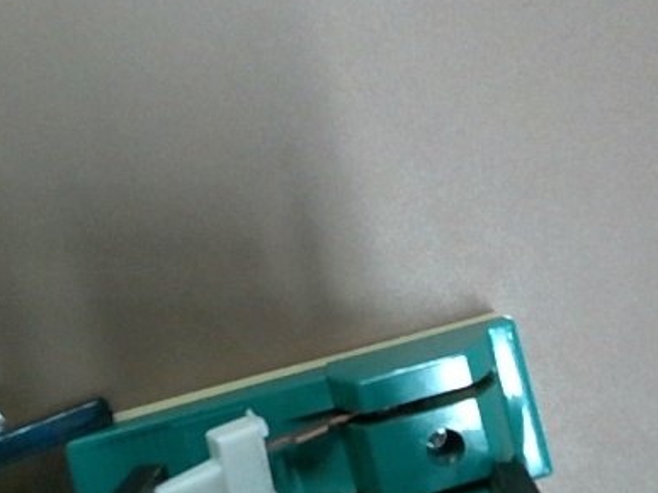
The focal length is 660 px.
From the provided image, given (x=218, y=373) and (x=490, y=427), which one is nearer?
(x=490, y=427)

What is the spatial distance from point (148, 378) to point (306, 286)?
53 mm

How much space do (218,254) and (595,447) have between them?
0.13 m

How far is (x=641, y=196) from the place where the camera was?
0.652ft

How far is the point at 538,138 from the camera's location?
0.655 ft

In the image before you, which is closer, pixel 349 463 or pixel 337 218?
pixel 349 463

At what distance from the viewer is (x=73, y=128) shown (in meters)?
0.20

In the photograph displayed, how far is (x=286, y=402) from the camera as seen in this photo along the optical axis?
0.537ft

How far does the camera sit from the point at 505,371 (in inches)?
6.67

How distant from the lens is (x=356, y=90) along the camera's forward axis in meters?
0.20

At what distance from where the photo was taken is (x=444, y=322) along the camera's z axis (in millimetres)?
196

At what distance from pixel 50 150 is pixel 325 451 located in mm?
119

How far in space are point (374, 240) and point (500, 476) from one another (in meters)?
0.08

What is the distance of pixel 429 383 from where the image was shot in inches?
6.02

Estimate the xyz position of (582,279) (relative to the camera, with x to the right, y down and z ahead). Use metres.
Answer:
(0.078, 0.010, 0.197)

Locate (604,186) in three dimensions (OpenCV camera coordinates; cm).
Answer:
(8.6, -1.9, 19.9)

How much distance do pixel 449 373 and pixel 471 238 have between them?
0.185ft

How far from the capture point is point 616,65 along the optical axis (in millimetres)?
201

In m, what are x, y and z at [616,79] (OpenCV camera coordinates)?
(0.090, -0.053, 0.201)

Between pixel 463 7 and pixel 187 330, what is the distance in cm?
12.9

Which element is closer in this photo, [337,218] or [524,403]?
[524,403]
